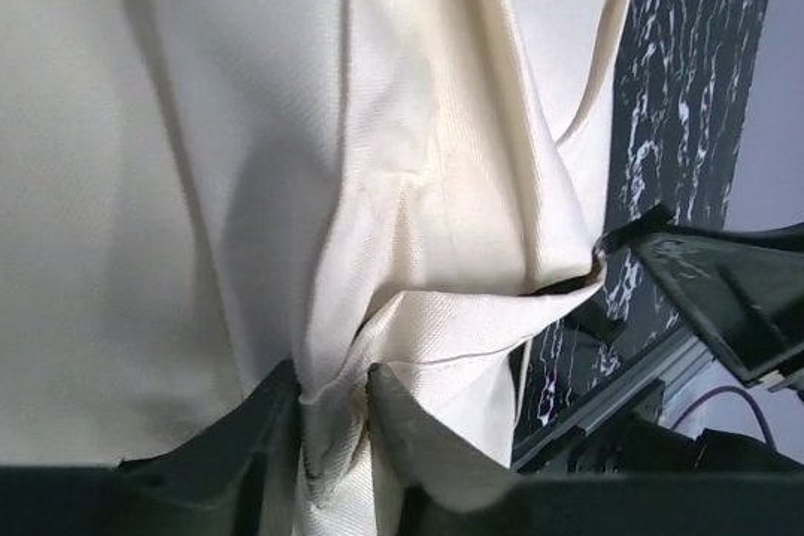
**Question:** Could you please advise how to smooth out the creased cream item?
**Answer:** Gently pull its edges apart

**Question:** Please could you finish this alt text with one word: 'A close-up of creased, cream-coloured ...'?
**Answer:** Fabric

**Question:** Gripper needs to go left or right to reach the point @ x=85, y=160? Answer in a sentence.
**Answer:** It's left for the point @ x=85, y=160.

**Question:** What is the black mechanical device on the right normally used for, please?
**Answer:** Grasping and holding objects

**Question:** How much further along its pointing direction must the tool tip go to reach the level of the point @ x=85, y=160? Tell me briefly.
**Answer:** Approximately 49 mm.

